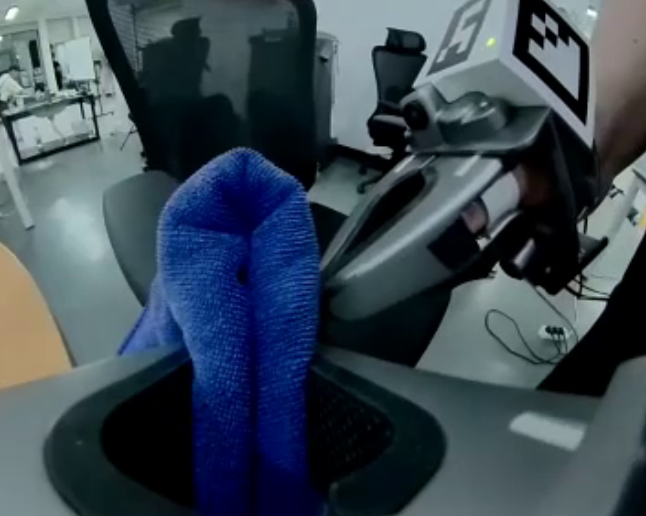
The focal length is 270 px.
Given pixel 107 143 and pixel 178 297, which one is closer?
pixel 178 297

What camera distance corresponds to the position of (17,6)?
1549 millimetres

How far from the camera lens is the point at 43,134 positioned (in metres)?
1.833

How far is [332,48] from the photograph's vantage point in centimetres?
161.0

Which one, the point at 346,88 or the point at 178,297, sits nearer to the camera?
the point at 178,297

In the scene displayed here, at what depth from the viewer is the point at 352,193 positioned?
1999mm

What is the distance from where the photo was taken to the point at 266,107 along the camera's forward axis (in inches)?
20.69

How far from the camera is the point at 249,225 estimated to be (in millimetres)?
91

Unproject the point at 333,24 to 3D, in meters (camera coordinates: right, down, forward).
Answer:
(0.208, -1.869, 1.830)

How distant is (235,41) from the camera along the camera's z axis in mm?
418

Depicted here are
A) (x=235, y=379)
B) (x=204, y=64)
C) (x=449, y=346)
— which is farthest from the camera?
(x=449, y=346)

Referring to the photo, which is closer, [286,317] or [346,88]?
[286,317]

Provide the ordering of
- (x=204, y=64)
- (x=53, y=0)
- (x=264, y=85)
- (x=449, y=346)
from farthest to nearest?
(x=53, y=0) → (x=449, y=346) → (x=264, y=85) → (x=204, y=64)

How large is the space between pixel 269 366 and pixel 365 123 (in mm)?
2507

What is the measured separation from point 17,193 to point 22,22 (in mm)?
5855

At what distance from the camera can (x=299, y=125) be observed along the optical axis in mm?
606

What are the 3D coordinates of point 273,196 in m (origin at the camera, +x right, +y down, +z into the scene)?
(-0.016, -0.021, 0.092)

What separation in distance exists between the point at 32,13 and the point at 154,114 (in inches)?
267.55

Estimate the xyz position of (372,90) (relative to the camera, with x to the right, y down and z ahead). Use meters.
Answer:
(0.471, -1.345, 2.082)

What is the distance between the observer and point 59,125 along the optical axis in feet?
6.374

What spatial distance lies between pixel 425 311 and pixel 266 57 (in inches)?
23.86

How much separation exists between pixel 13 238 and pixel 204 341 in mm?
2005

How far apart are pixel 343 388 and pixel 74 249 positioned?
1666 mm
